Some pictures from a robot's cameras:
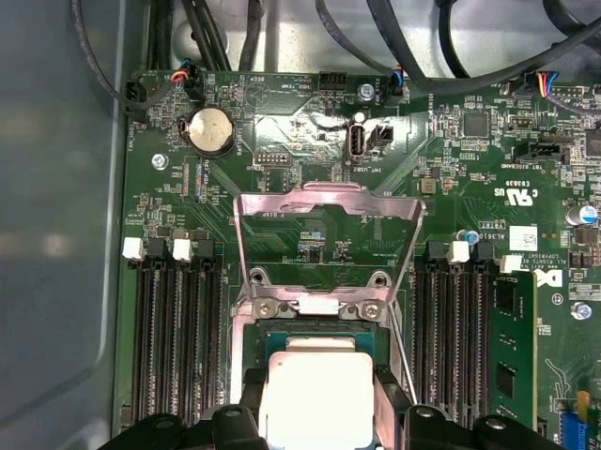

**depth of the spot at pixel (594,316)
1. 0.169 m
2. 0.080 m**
1

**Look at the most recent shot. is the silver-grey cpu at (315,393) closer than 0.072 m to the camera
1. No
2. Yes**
1

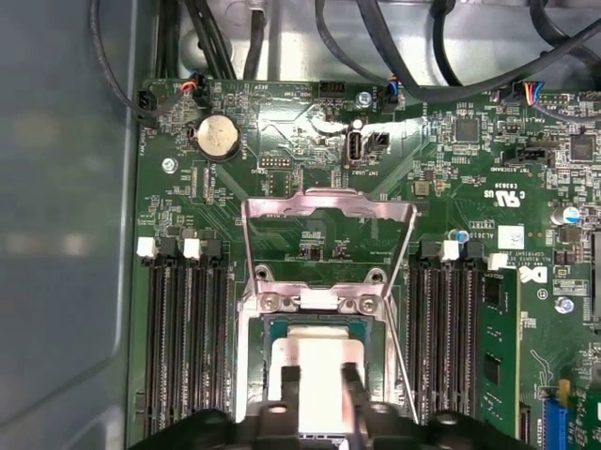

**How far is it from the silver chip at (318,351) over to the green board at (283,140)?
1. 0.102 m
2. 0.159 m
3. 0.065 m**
1

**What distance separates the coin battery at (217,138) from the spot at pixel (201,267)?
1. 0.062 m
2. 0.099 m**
1

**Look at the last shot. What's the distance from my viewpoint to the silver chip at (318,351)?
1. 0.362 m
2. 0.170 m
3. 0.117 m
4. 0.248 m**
2

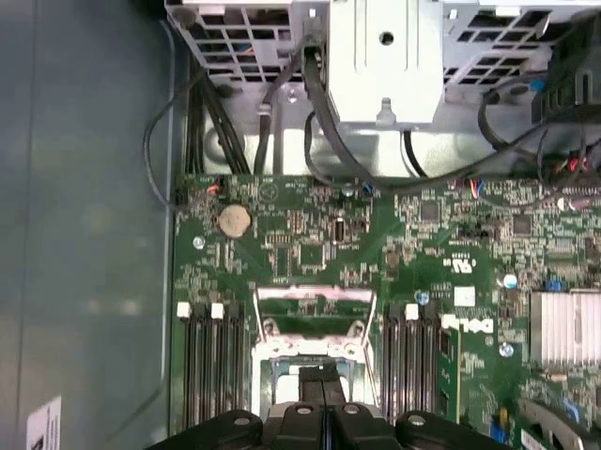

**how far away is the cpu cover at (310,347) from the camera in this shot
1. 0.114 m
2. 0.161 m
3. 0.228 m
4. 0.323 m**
3

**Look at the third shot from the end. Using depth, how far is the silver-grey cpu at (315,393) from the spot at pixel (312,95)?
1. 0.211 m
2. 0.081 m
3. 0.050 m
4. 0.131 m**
4

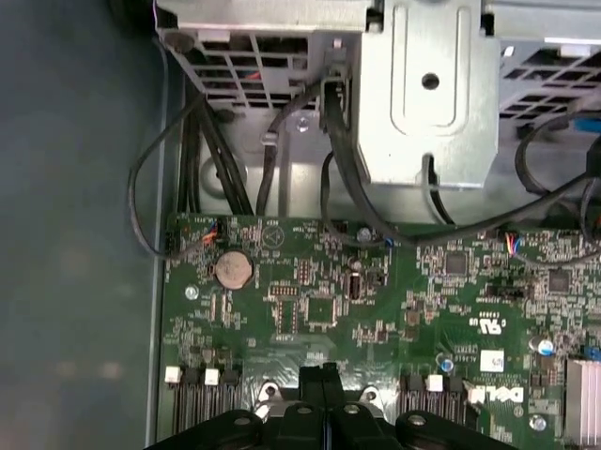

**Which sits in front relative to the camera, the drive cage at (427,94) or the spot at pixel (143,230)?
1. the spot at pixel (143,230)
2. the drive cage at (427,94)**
2

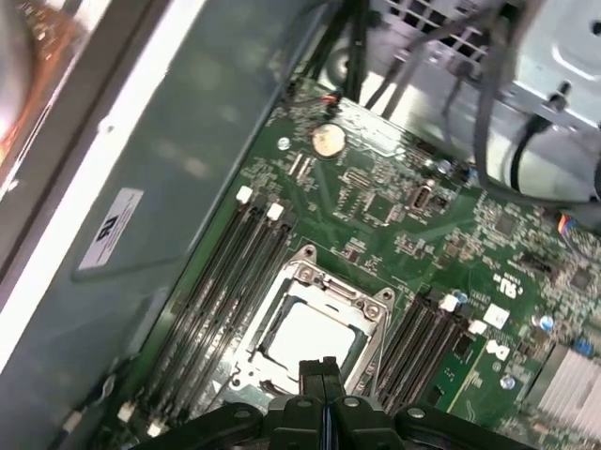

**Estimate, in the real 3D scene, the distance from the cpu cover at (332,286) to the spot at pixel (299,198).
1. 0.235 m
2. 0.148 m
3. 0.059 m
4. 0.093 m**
3

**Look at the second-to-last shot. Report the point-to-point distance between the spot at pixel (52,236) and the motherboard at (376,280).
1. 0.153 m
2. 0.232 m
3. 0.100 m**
1

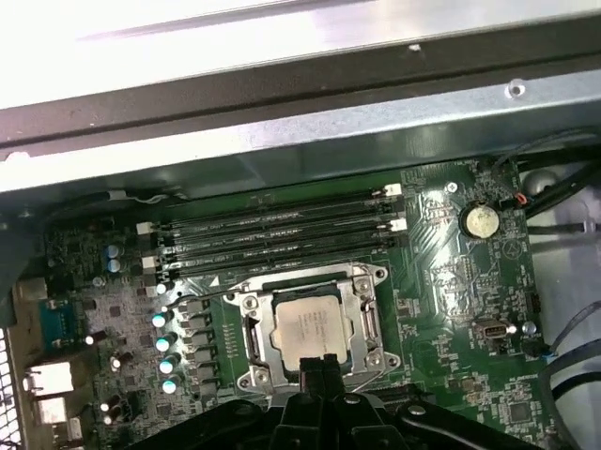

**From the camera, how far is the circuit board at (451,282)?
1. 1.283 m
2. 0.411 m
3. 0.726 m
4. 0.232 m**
4

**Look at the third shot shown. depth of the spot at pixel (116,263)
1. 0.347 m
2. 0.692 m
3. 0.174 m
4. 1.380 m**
3

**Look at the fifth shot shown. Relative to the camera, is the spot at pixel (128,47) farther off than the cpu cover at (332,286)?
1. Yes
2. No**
2

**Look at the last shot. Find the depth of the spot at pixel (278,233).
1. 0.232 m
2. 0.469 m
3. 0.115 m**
1

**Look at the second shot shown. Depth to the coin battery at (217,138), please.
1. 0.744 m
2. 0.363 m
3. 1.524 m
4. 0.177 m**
4

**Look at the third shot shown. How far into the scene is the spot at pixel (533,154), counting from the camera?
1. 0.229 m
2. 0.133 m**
1

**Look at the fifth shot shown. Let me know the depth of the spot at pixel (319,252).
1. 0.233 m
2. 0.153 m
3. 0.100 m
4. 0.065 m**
1

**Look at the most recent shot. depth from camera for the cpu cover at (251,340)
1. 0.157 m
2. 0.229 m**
2

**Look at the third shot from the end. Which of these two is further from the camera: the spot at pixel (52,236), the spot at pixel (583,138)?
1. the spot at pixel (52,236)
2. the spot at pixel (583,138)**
2

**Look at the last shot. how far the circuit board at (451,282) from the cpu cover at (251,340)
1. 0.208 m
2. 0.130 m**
2

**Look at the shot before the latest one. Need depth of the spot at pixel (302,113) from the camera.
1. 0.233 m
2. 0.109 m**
1

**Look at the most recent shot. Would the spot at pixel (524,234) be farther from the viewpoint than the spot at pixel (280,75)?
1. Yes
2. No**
1

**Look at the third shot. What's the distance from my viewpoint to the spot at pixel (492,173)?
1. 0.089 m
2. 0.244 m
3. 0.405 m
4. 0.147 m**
2

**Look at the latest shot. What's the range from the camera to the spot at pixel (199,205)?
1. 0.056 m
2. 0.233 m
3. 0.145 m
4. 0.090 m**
2

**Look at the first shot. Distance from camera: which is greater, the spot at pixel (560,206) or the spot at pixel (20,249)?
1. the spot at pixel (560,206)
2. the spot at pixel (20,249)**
1

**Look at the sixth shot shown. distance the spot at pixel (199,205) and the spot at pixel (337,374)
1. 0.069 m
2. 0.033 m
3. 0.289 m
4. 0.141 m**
4

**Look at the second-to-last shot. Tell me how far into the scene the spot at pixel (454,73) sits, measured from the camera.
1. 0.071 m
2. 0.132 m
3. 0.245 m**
3

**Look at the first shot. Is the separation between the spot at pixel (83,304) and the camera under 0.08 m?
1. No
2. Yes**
1

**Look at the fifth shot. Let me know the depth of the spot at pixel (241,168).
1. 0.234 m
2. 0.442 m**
1

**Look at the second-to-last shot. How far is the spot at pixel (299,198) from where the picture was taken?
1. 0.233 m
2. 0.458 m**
1

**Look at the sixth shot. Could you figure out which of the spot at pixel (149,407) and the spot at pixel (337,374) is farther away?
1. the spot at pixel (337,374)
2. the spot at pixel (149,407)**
2

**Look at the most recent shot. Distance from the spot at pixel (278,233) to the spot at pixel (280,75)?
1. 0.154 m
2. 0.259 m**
1

